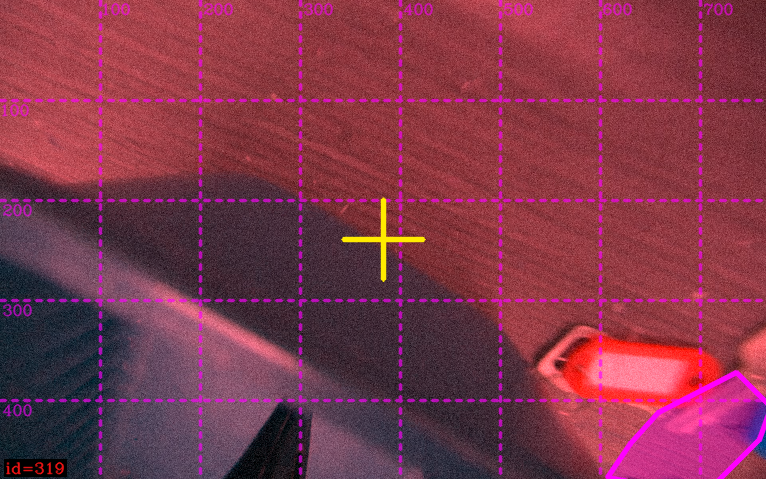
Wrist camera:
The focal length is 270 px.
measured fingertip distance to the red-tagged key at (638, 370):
3.5 in.
